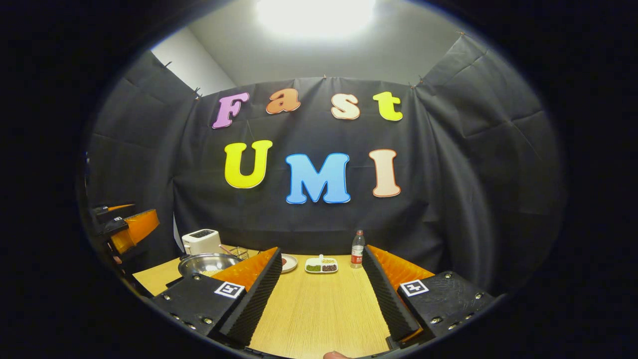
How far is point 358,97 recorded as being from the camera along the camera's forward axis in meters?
0.935

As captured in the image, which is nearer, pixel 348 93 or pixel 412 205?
pixel 412 205

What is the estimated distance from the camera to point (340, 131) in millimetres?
902

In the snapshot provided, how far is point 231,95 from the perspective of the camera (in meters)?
0.975

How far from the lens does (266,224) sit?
86.9 centimetres

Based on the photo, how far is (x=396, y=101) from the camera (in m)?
0.905

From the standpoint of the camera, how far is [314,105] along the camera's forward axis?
0.944 m

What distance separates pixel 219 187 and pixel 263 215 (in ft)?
1.212

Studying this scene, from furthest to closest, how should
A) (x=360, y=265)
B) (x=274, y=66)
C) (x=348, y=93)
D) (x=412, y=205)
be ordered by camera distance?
(x=274, y=66) → (x=348, y=93) → (x=412, y=205) → (x=360, y=265)

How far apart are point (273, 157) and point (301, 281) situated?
2.500 feet

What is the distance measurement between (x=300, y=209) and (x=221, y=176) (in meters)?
0.567

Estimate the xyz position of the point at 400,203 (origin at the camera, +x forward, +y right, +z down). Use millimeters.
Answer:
(829, 459, 132)

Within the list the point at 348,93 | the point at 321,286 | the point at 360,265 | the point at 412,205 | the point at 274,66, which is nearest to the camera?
the point at 321,286

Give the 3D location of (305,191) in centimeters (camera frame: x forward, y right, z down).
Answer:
(87.6, -7.8, 5.3)

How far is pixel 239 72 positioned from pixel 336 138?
2620 mm

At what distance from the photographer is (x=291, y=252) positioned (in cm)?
85.4

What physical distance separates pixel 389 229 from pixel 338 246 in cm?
31.3

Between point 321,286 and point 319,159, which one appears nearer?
point 321,286

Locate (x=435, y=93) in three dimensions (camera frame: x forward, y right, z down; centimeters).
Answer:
(69.3, 76.4, -67.1)

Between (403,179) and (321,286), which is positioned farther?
(403,179)

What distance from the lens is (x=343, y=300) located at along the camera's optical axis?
0.412m

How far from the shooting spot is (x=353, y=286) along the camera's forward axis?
0.500 metres

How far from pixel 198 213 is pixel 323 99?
4.052 feet
